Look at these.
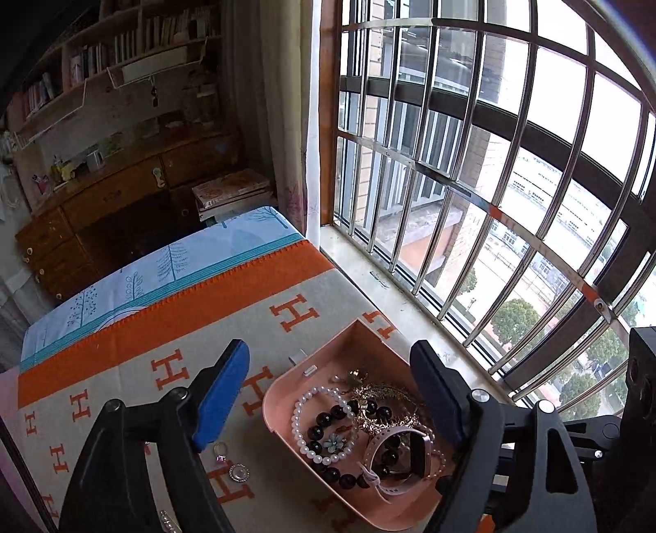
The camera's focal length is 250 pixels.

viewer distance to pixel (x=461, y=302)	61.8 cm
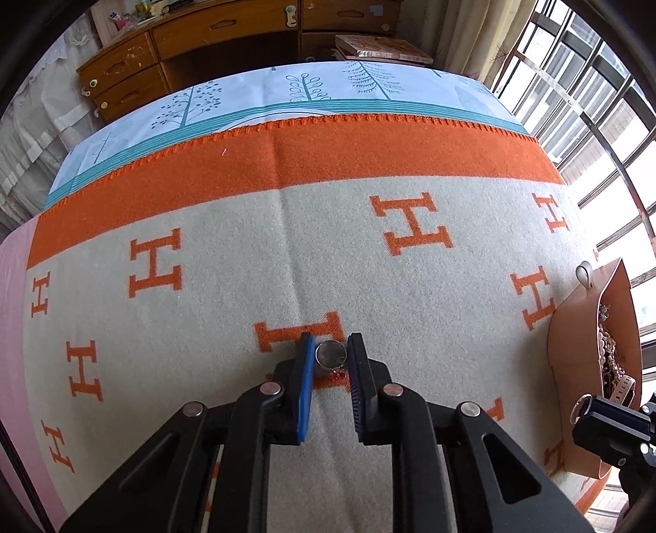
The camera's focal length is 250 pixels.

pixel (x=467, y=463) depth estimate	4.8 cm
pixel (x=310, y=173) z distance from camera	16.3 cm
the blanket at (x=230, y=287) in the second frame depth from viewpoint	13.6 cm
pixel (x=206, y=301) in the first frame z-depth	31.6 cm
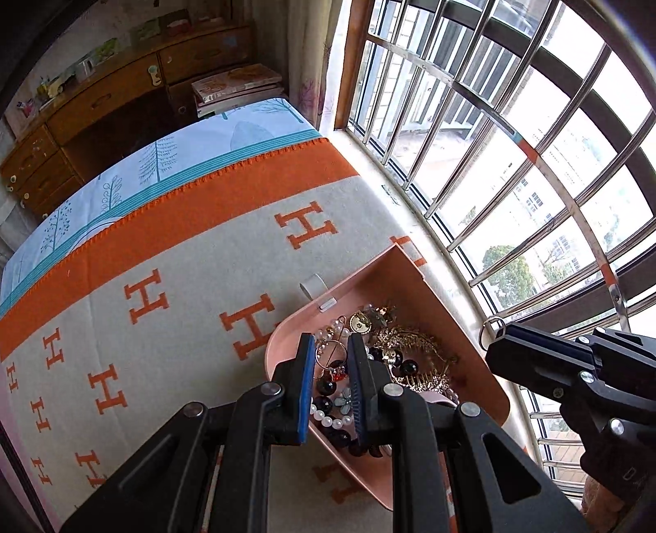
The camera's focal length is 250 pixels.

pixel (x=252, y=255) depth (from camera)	22.3 cm
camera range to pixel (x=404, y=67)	48.7 cm
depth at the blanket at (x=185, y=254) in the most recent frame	21.6 cm
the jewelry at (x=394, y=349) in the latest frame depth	19.1 cm
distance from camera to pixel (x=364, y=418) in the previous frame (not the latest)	7.0 cm
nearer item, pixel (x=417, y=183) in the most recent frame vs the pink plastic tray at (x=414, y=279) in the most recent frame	the pink plastic tray at (x=414, y=279) in the most recent frame
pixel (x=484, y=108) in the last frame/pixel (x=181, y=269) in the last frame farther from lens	pixel (x=484, y=108) in the last frame
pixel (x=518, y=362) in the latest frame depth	7.8 cm
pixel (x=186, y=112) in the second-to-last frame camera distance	19.1 cm
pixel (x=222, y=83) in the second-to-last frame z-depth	21.2 cm
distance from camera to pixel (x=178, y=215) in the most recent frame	23.1 cm
